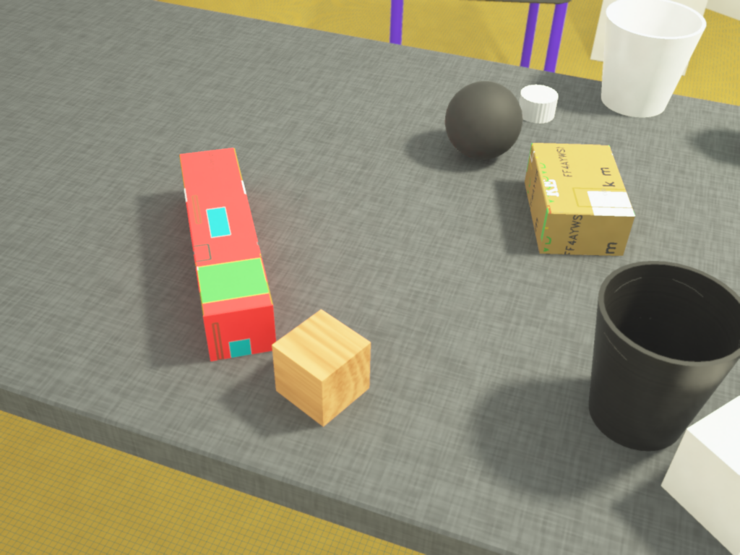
Compare the depth of the spot at 640,270 and the box seen at 577,200; which is closer to the camera?
a: the box seen at 577,200
b: the spot at 640,270
b
From where this photo was taken, how far away is the ball seen at 483,120?
a: 30.9 centimetres
b: 14.5 centimetres
c: 66.1 centimetres
d: 141.1 centimetres
c
whats closer to the camera the spot at 523,181 or the cube seen at 321,366
a: the spot at 523,181
b: the cube seen at 321,366
b
